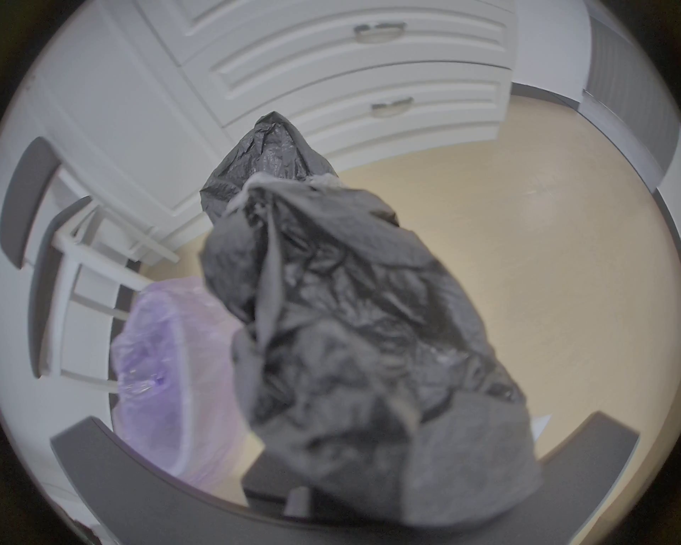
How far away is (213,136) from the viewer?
324 mm

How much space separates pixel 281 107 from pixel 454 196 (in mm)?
455

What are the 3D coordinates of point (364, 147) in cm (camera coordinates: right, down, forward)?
(7.0, -35.3, 45.7)

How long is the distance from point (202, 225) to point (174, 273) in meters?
0.234

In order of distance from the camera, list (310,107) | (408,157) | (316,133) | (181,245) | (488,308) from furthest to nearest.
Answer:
(181,245) → (408,157) → (316,133) → (310,107) → (488,308)

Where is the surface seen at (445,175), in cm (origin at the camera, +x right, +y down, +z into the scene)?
(28.4, -26.1, 41.9)

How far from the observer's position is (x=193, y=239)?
2.033 feet

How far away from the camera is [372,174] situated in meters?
0.483

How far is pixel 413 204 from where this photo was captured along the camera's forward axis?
1.338ft

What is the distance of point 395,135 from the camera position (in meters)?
0.427

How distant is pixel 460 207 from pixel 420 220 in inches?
4.22

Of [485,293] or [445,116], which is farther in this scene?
[445,116]

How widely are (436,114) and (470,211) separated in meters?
0.286

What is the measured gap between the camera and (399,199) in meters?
0.424

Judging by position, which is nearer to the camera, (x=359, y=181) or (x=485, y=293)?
(x=485, y=293)

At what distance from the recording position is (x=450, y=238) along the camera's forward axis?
349 millimetres

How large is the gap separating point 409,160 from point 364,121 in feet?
0.588

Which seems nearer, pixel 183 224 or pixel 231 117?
pixel 231 117

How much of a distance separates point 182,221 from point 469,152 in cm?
98.7

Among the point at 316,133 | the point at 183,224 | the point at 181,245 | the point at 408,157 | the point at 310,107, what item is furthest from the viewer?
the point at 181,245

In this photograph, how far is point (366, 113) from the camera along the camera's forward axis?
35.8 centimetres

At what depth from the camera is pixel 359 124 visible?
1.258 ft

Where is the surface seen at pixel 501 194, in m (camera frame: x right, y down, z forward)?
(0.414, -0.199, 0.354)
